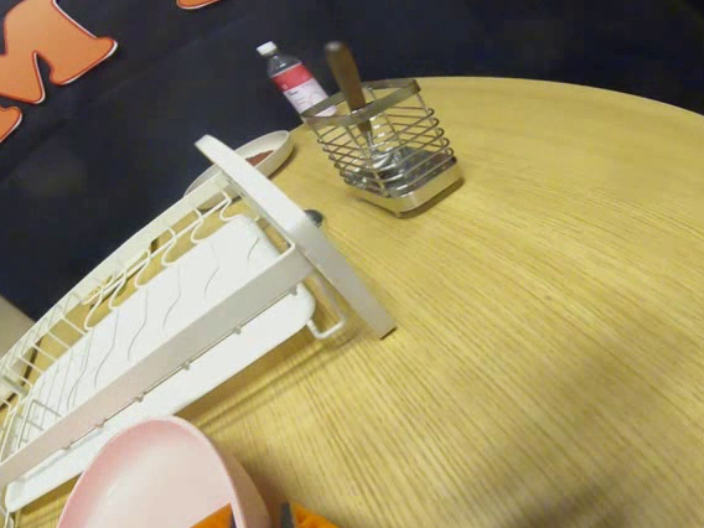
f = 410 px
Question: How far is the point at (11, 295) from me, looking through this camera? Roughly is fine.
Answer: 670 mm.

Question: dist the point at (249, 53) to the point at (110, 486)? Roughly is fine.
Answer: 828 mm.

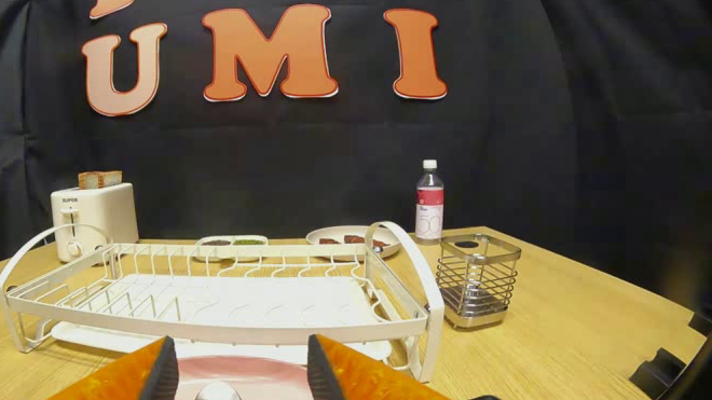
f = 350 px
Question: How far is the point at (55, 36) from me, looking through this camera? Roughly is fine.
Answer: 681 mm.

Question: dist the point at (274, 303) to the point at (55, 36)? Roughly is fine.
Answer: 1117 mm.

